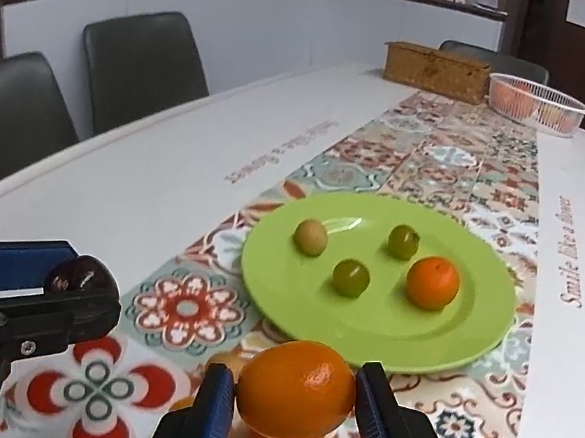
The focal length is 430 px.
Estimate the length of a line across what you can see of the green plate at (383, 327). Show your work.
Physical size ≈ 21.1 cm
Edges: (243, 247), (512, 317)
Size in pixels = √((512 − 243)² + (317 − 247)²) = 278 px
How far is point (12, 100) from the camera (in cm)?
70.5
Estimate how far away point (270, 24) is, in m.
1.580
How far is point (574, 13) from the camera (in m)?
1.612
